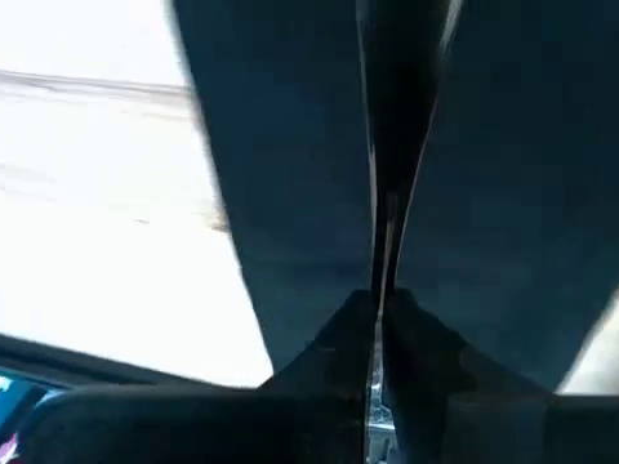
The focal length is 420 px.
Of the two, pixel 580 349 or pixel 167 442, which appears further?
pixel 580 349

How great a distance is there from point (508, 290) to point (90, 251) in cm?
17.7

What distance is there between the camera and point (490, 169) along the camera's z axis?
0.360 ft

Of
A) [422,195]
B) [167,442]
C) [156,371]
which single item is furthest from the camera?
[156,371]

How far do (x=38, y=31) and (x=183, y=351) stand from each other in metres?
0.164

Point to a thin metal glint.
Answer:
(373, 387)

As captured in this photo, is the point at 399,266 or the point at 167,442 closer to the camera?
the point at 167,442

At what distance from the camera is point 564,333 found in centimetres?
13.8

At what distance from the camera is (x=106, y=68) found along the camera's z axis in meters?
0.130

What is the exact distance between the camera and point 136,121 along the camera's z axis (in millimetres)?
140

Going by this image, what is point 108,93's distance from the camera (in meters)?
0.136

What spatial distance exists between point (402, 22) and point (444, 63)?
1.4 centimetres

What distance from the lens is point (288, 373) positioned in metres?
0.062

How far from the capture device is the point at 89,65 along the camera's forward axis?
5.16 inches

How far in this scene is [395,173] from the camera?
0.118 meters

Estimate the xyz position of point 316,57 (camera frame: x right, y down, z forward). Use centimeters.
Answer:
(0.2, -4.4, 10.6)

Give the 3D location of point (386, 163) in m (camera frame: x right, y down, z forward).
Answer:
(0.022, -0.019, 0.117)

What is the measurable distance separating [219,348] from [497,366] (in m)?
0.180
